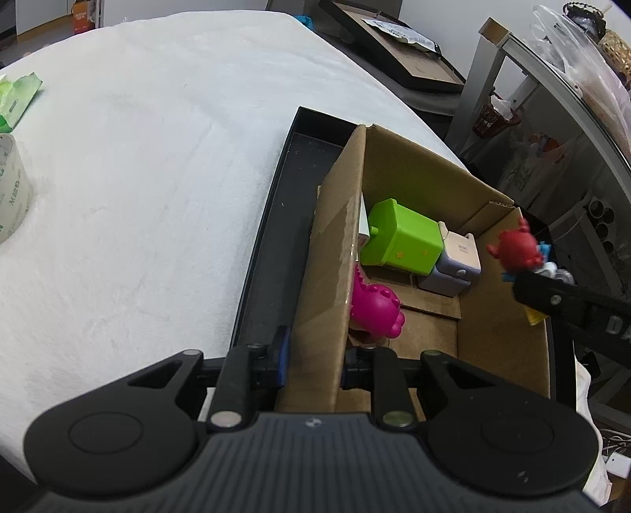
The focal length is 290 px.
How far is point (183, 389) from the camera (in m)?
0.072
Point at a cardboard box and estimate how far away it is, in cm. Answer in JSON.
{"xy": [483, 326], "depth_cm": 21.1}
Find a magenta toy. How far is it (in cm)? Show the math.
Pixel: (375, 307)
Opposite edges: (358, 327), (387, 286)
Apparent size = √((387 − 358)² + (327 − 286)²) = 50 px
Physical size ≈ 3.3 cm
Distance = focal length × physical size / apparent size = 290 × 3.3 / 50 = 19.1 cm
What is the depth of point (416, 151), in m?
0.189
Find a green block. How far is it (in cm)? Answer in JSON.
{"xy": [406, 239], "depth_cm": 20.4}
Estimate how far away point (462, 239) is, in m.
0.229
